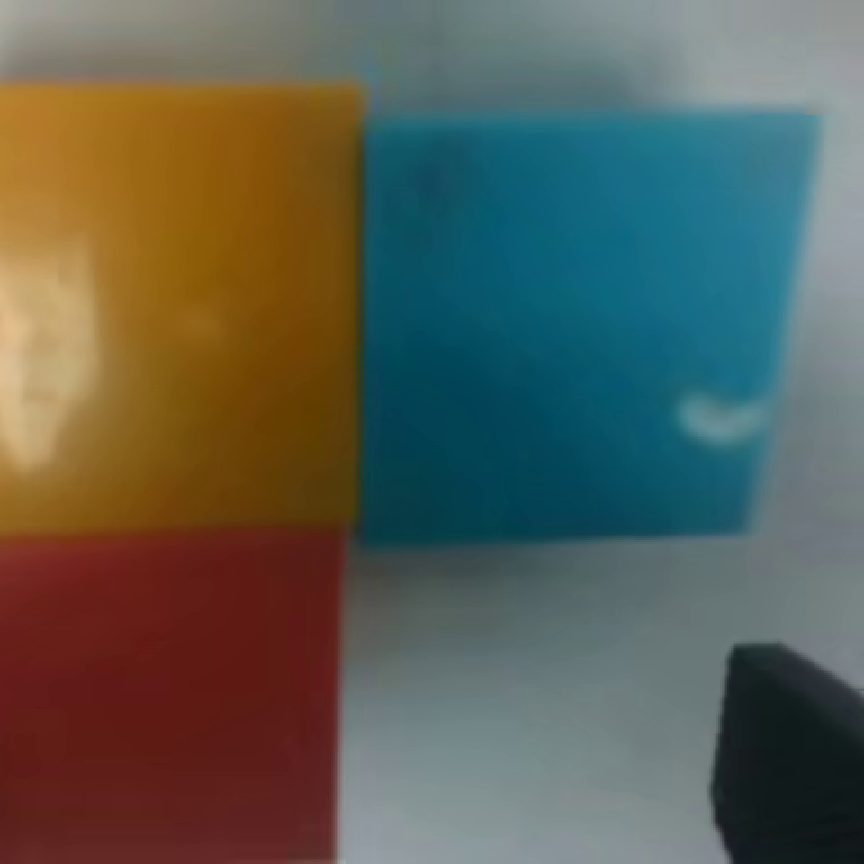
**Question:** Which is closer to the hand's fingertips, the blue cube at (576, 324) or the red cube at (135, 695)?
**Answer:** The red cube

**Question:** How far is the orange cube at (135, 305) from my fingertips? Round it.
**Answer:** About 2 inches

